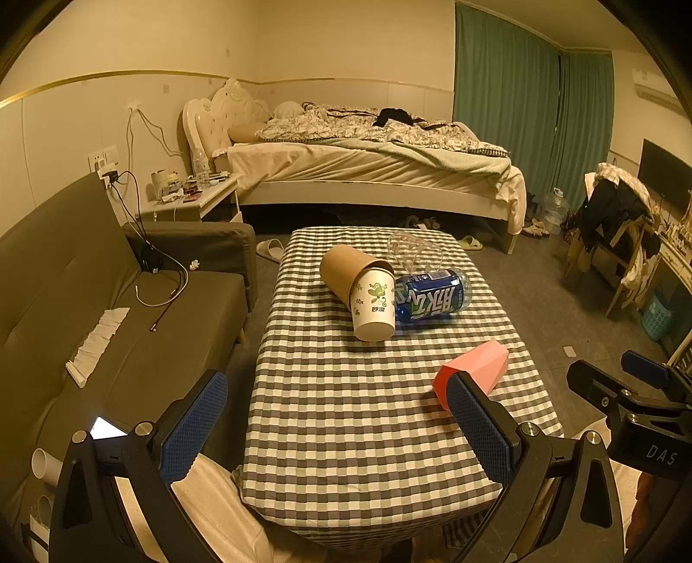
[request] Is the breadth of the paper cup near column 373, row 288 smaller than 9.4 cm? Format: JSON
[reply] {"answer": true}
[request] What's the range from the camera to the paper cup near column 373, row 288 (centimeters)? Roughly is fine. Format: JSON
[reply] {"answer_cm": 35}
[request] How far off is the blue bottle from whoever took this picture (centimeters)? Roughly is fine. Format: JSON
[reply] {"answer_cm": 35}
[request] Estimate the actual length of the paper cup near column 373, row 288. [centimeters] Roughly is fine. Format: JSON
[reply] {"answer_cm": 10}
